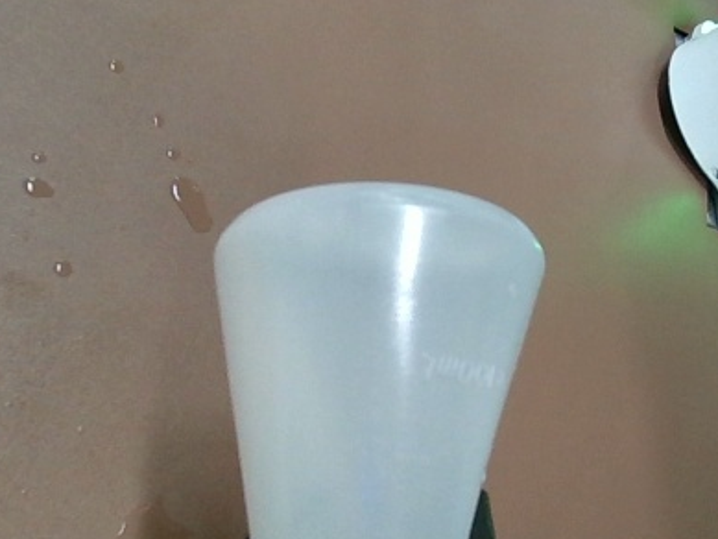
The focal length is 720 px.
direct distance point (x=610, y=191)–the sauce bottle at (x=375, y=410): 40.3 cm
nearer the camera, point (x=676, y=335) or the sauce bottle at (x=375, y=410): The sauce bottle at (x=375, y=410)
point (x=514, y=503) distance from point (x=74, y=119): 27.0 cm
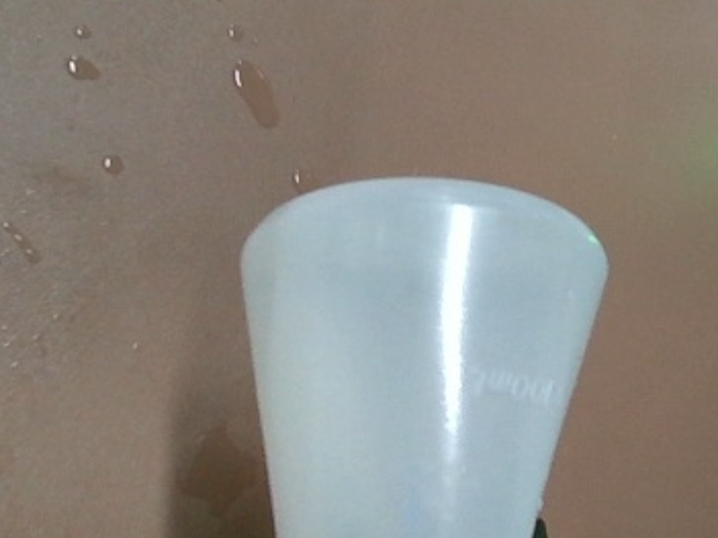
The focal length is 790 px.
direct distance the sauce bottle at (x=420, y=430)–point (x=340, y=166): 20.4 cm
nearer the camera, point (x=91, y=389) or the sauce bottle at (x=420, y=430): The sauce bottle at (x=420, y=430)
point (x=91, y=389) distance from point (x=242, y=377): 4.8 cm
